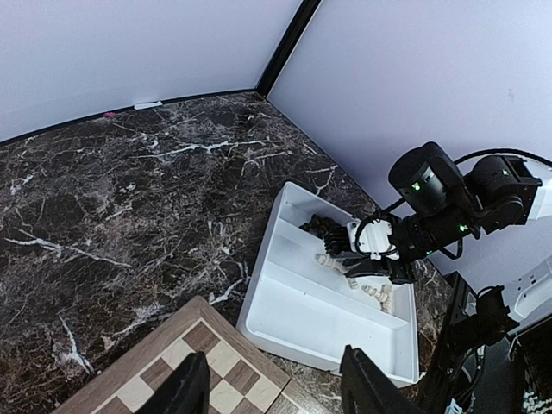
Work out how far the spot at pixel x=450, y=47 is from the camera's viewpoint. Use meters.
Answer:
0.481 meters
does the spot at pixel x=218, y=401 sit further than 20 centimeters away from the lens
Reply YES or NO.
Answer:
YES
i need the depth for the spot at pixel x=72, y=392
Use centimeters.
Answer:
20.8 centimeters
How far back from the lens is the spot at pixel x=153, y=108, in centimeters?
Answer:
52.6 centimeters
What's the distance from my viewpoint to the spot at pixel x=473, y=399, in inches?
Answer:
15.6 inches
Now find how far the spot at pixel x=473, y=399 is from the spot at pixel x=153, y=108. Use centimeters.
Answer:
85.5 centimeters
